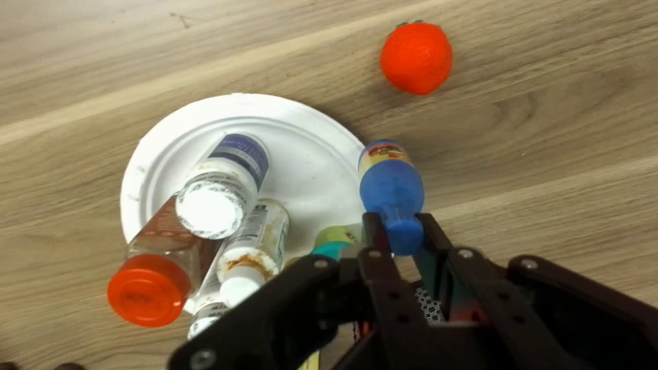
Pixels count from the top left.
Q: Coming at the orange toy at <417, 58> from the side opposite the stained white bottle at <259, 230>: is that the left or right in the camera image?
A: right
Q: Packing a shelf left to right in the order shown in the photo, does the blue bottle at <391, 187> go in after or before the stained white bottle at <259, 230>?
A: after
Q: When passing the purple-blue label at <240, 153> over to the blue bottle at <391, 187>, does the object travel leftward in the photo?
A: no
